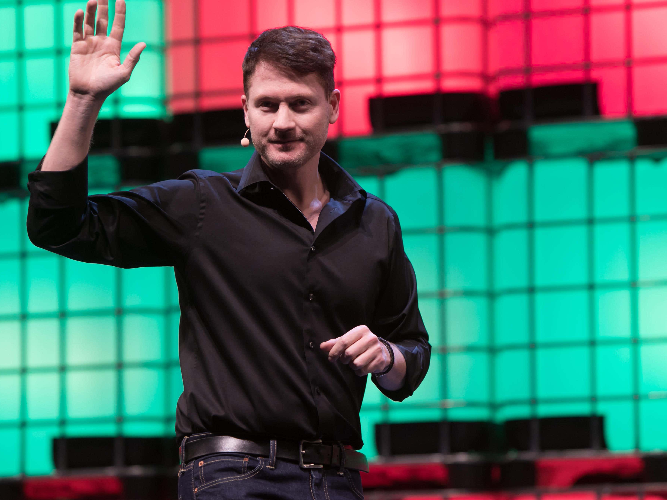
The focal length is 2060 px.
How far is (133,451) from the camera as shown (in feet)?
49.4

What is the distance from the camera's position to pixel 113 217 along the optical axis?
463 cm

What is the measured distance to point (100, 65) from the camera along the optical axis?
4.56 meters

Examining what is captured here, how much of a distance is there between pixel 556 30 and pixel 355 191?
1004 centimetres

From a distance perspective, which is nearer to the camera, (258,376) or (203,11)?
(258,376)

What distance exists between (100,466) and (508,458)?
297 cm

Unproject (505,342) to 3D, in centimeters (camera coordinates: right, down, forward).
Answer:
(125, 67, 1498)

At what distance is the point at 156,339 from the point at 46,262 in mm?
1075

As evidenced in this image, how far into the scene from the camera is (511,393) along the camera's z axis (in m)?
14.9

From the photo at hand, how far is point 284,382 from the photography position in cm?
467

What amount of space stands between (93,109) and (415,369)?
42.6 inches

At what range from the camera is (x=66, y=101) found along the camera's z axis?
444 cm

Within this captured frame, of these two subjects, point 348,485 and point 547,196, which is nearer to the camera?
point 348,485

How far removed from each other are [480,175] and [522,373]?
57.7 inches

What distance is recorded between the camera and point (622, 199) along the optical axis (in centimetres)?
1468

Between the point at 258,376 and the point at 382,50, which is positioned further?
the point at 382,50

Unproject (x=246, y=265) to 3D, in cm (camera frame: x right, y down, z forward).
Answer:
(-20, 4, 477)

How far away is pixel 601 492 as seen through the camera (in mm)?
14430

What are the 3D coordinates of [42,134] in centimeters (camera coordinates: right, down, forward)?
(-223, -88, 1579)

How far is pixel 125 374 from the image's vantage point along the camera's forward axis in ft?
49.9

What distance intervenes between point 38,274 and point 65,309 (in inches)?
14.1
